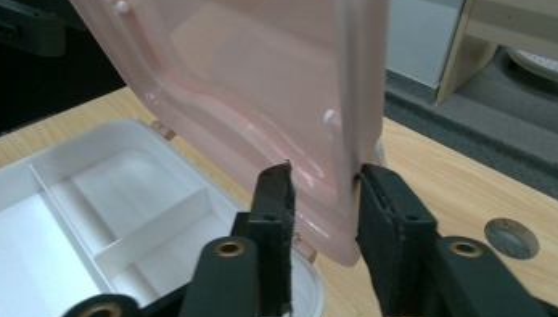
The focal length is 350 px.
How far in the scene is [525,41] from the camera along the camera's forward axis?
47.60 inches

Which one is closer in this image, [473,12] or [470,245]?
[470,245]

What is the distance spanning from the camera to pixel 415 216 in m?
0.07

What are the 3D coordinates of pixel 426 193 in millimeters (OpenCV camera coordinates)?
(164, 39, 378)

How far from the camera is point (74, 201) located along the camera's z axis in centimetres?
27.6

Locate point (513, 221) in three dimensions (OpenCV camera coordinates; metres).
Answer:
(0.244, 0.065, 0.347)

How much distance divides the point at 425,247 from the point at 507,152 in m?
1.49

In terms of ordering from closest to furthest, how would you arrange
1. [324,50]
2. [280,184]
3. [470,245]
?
1. [470,245]
2. [280,184]
3. [324,50]

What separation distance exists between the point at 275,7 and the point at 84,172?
223mm

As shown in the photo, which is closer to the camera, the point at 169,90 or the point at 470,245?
the point at 470,245

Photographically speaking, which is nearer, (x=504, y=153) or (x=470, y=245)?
(x=470, y=245)

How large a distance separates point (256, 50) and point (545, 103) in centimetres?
181.6

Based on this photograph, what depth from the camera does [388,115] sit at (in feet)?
4.96

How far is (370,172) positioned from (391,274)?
0.03m

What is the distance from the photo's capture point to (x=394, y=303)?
0.252 feet

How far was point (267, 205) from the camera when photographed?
0.08 m

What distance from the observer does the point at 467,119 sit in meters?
1.46

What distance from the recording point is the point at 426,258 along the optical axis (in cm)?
7.2

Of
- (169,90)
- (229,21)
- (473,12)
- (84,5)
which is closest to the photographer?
(229,21)

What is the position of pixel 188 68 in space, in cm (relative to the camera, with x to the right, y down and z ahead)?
(-6.0, -6.1, 24.0)

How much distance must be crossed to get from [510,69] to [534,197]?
68.12 inches

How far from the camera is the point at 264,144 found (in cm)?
20.9

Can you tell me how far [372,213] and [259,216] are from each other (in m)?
0.03
